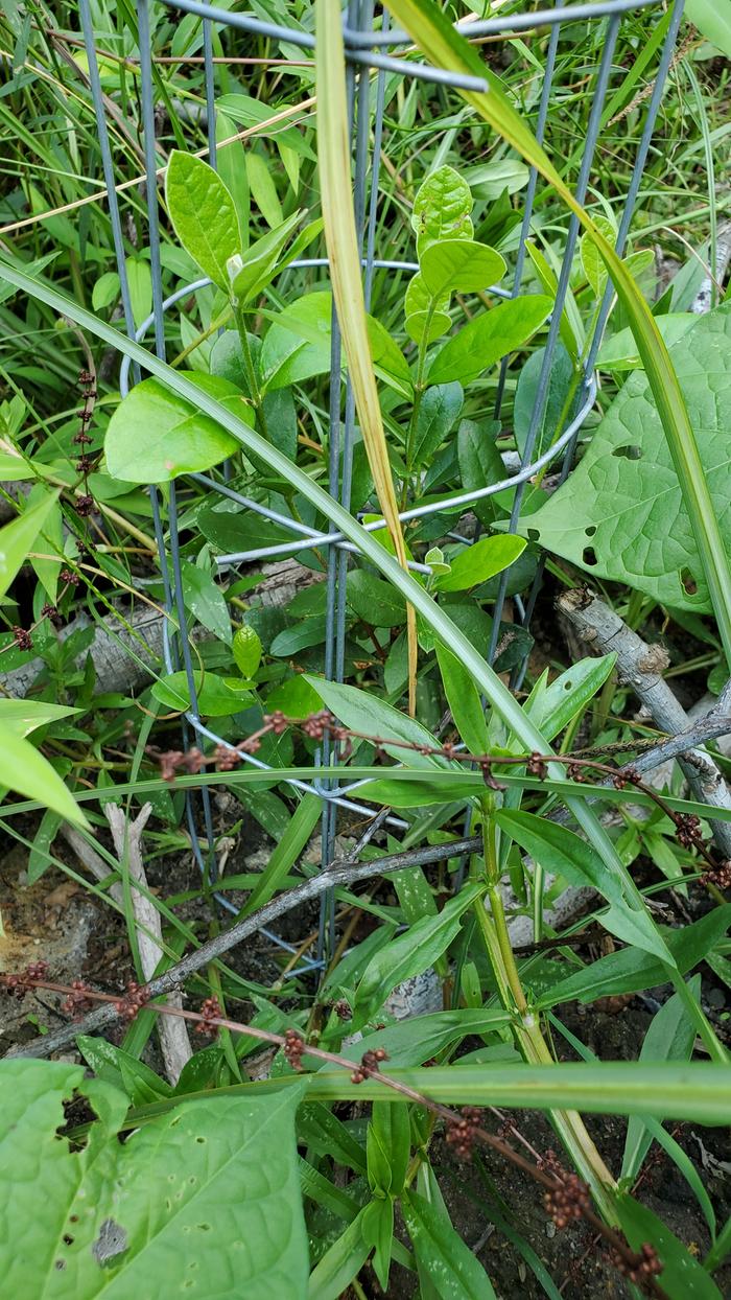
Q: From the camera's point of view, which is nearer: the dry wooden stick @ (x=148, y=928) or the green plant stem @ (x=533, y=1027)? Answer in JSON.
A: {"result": "green plant stem"}
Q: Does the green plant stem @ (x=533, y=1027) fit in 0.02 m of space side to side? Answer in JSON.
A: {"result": true}
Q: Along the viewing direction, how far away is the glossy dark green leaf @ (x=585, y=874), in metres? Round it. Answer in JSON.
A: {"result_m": 0.53}
